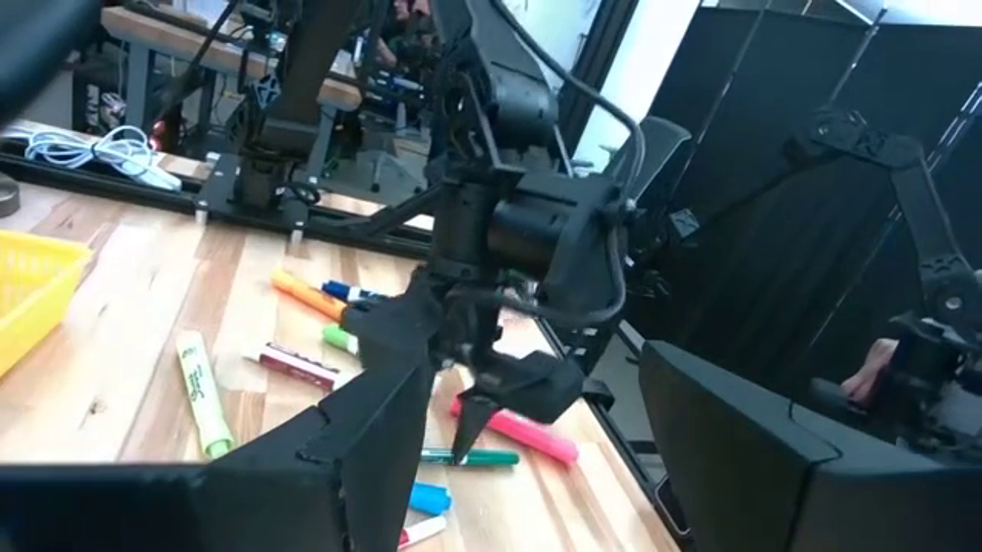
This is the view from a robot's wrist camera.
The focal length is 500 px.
Q: Determine the left-right offset of the red-capped marker at (427, 528) from the fingertips. [mm] Number only. Use signs: + is right.
A: -55
Q: What's the distance from the claw tips to the pink marker at (563, 453) (mm)? Number only.
A: 352
Q: How far must the jaws travel forward to reach the level of the red-capped marker at (427, 528) (mm)? Number only.
A: 154
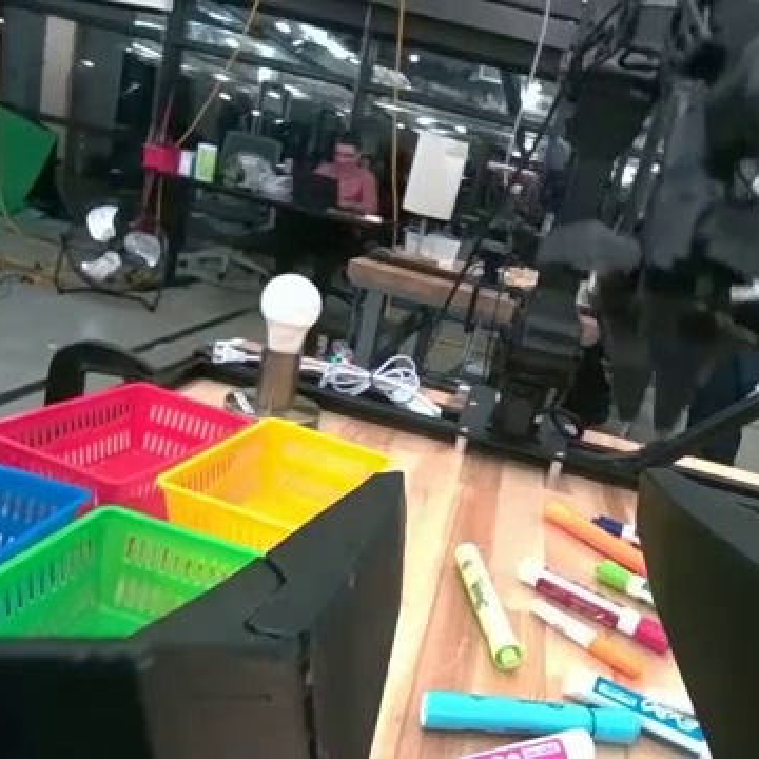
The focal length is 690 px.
Q: Determine the left-right offset of the pink marker at (538, 578) from the fingertips. [mm] Number only. Use signs: + is right.
A: 43
Q: What's the distance from the claw tips to the light-blue marker at (500, 715) (mm)? Number only.
A: 292
Q: How far must the jaws travel forward to reach the level of the pink marker at (538, 578) (mm)? Number only.
A: 334
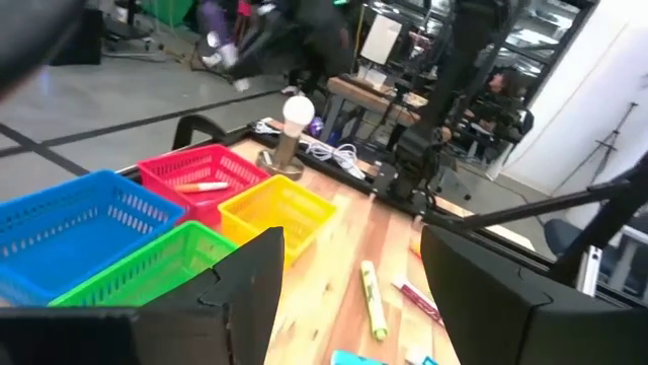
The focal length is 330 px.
Q: Determine the left-right offset of the yellow-capped marker at (370, 280) from the fingertips. [mm] Number only. Positive means right.
A: 49
Q: How far must the jaws travel forward to reach the level of the yellow-capped marker at (370, 280) (mm)? Number only.
A: 279
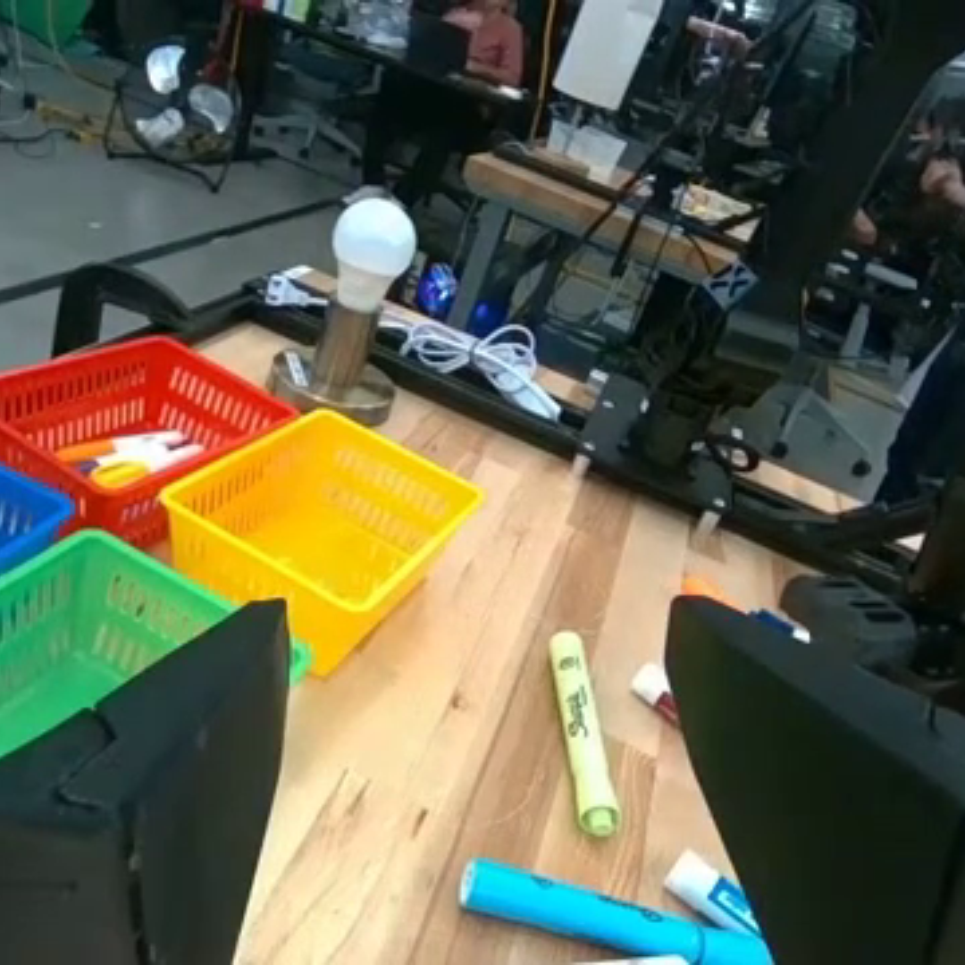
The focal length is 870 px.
Q: Determine the left-right offset of the marker at (583, 738) from the fingertips. [mm] Number only. Use signs: + is right.
A: 71
Q: How far must the jaws travel forward to reach the level of the marker at (583, 738) (mm)? Number only.
A: 248
